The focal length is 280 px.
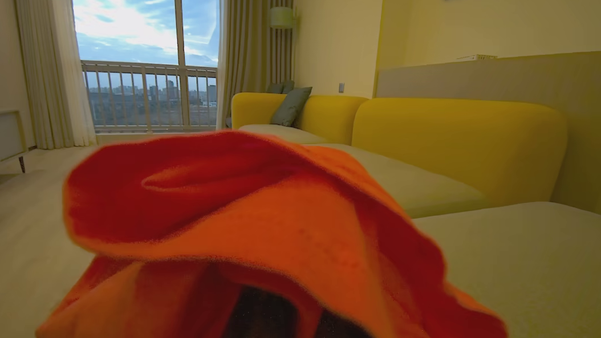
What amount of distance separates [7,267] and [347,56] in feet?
8.986

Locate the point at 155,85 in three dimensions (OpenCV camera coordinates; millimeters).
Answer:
(-2009, -1158, 3875)

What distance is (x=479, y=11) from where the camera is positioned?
71.80 inches

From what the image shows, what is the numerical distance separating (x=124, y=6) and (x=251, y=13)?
163.0 cm

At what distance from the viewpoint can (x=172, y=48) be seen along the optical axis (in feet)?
12.604

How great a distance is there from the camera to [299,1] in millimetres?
3734

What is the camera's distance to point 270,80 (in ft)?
13.356

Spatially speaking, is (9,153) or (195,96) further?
(195,96)

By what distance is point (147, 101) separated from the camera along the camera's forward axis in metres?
3.895

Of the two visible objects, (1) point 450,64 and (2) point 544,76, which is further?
(1) point 450,64

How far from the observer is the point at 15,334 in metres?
0.794

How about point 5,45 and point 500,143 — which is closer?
point 500,143

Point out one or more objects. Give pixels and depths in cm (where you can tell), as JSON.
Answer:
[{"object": "seat", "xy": [549, 273], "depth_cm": 52.8}, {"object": "red cloth", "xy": [247, 211]}]

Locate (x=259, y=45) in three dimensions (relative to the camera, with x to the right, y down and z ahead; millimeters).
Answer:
(-565, -1704, 3886)

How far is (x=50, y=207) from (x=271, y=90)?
279.5 cm

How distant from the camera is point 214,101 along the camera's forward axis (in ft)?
13.931

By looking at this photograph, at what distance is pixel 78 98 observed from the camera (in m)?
3.347

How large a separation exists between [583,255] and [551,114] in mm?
649
